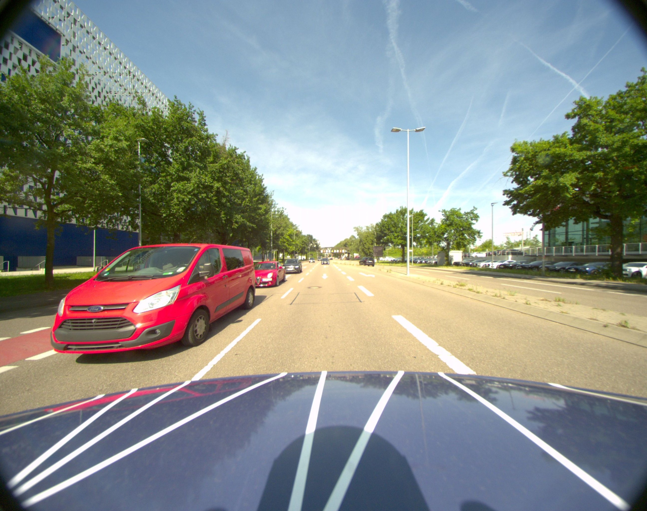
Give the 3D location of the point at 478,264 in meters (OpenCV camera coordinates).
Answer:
(21.65, 0.90, 32.09)

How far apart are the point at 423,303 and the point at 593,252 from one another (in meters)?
39.6

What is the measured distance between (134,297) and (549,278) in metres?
23.8

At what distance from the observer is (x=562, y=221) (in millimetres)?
17312

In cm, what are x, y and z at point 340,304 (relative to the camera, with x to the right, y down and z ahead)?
(56, 164, 809)

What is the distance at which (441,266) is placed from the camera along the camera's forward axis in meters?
35.2

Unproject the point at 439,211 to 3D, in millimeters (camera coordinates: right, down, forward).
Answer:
(17484, -7102, 34737)

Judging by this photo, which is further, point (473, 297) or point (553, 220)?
point (553, 220)

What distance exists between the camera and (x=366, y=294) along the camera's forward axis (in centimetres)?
1005

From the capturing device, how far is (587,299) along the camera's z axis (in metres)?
8.89

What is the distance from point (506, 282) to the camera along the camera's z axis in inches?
595

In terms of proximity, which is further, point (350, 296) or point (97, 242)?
point (97, 242)

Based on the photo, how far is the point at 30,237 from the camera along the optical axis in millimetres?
21602

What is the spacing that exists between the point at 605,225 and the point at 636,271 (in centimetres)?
371

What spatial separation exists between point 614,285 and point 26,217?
149 feet

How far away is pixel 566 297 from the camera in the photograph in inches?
358

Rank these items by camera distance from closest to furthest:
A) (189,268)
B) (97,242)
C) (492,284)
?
(189,268)
(492,284)
(97,242)

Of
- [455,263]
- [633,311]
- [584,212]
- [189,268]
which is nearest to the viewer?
[189,268]

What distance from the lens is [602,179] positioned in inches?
490

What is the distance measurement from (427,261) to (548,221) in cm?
3225

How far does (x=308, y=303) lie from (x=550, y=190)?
1789cm

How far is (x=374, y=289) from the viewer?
1154 cm

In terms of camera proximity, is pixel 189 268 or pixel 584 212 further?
pixel 584 212
